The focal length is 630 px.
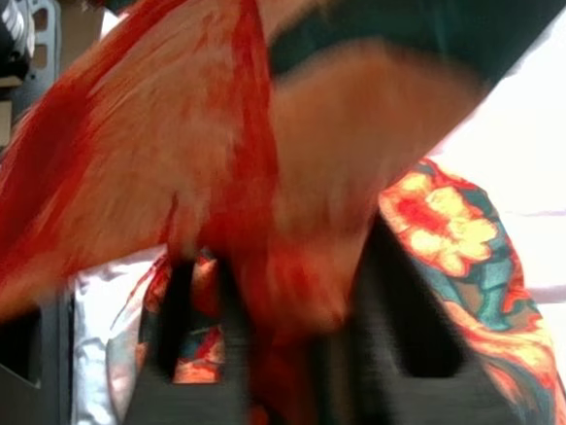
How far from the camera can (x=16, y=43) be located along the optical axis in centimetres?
61.6

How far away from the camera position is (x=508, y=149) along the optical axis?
1.658ft

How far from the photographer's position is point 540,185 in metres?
0.49

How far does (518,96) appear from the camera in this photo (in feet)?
1.70

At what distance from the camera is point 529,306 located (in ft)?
1.35

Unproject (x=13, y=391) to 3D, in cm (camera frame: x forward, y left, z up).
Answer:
(38.6, 17.5, -11.5)

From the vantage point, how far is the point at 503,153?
50.5 centimetres

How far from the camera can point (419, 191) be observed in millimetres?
448

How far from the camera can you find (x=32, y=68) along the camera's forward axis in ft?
2.08

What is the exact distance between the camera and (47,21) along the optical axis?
66.2 cm
